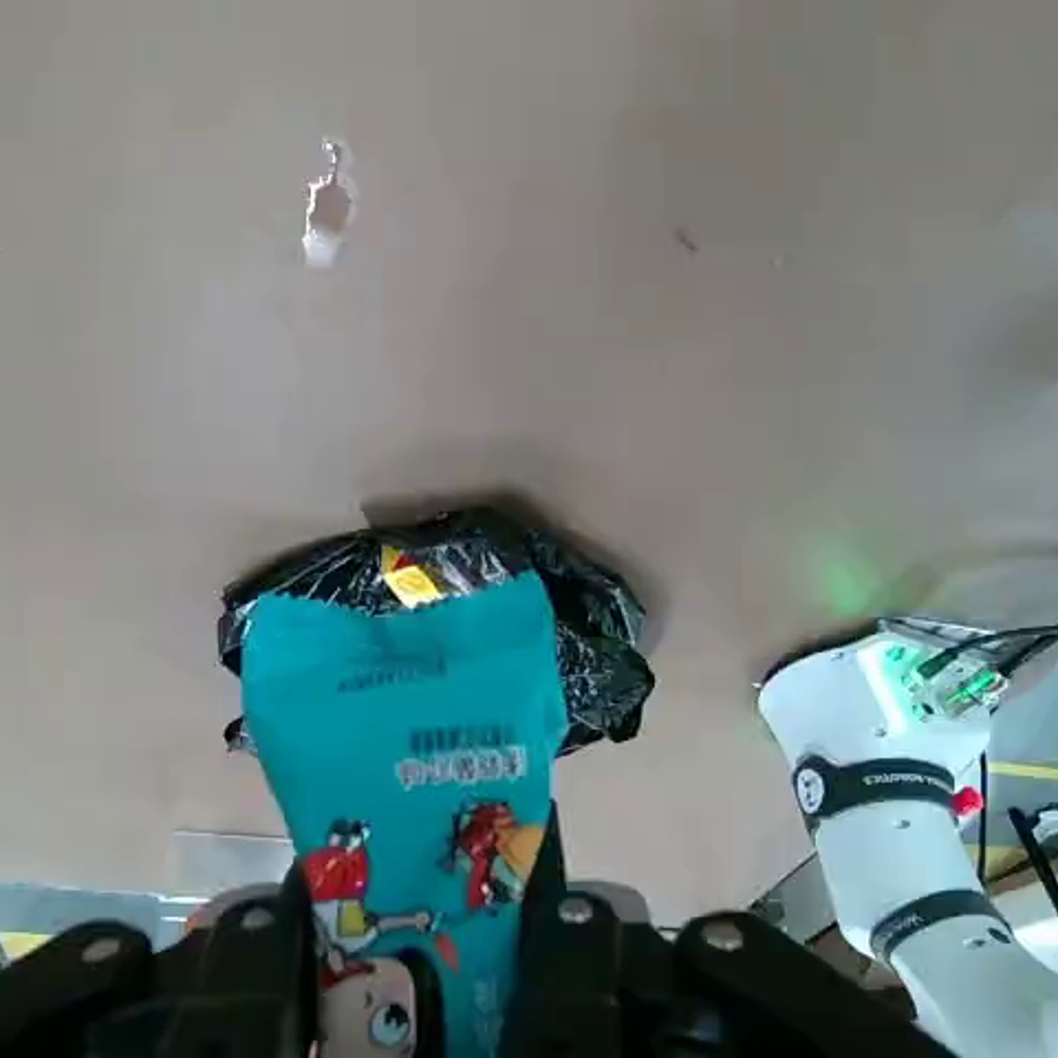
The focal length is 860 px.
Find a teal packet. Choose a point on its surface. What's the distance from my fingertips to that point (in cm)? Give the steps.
Where the fingertips would meet: pixel (443, 831), depth: about 15.6 cm
Teal packet: pixel (406, 726), depth: about 12.0 cm
Ahead = object depth - fingertip depth = 12.0 - 15.6 = -3.6 cm
Right of the fingertips: about -0.3 cm
Down from the fingertips: about -2.7 cm
Straight-line distance = sqrt(ahead^2 + right^2 + down^2) = sqrt((-3.6)^2 + (-0.3)^2 + (-2.7)^2) = 4.5 cm
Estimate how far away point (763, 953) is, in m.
0.097
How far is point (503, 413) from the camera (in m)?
0.575
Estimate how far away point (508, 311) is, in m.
0.520
